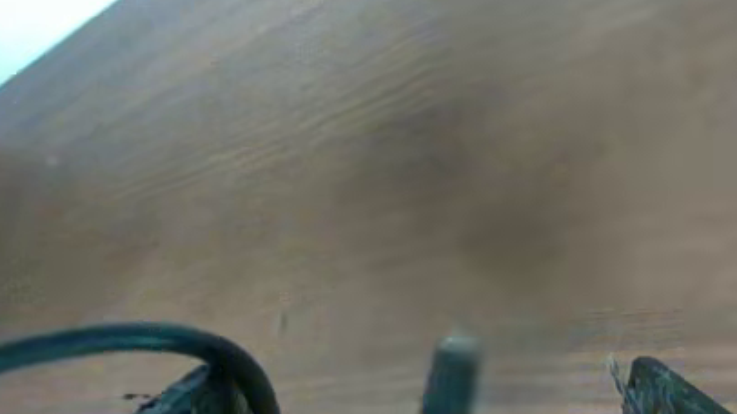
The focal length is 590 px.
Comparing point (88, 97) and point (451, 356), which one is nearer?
point (451, 356)

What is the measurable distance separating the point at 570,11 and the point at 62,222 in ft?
1.529

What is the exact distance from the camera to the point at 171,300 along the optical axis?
0.404 metres

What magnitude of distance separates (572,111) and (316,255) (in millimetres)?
155

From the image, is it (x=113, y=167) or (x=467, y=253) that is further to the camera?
(x=113, y=167)

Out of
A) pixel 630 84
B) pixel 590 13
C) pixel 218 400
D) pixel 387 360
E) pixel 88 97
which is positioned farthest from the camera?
pixel 88 97

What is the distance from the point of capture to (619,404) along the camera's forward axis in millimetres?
203

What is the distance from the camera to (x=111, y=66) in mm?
573

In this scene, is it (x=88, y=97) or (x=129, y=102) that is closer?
(x=129, y=102)

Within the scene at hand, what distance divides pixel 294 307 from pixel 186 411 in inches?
9.90

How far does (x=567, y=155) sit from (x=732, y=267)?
78 mm

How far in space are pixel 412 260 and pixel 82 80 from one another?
46.8 centimetres

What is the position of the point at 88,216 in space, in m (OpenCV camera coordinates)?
(-0.226, 0.007, 0.516)

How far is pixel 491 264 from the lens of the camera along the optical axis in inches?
9.92

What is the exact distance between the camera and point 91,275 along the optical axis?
19.04 inches

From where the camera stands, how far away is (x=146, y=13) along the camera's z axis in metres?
0.556

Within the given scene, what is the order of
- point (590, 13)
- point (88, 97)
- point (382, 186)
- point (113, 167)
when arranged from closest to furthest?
point (590, 13)
point (382, 186)
point (113, 167)
point (88, 97)

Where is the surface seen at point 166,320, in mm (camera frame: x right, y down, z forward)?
(-127, 72, 402)

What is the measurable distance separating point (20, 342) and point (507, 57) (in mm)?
468

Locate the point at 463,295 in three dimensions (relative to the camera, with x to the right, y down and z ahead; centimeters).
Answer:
(4.2, 3.8, 25.7)

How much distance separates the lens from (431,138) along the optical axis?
0.292 m

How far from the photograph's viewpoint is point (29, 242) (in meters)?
0.578

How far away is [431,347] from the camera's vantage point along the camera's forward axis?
262mm
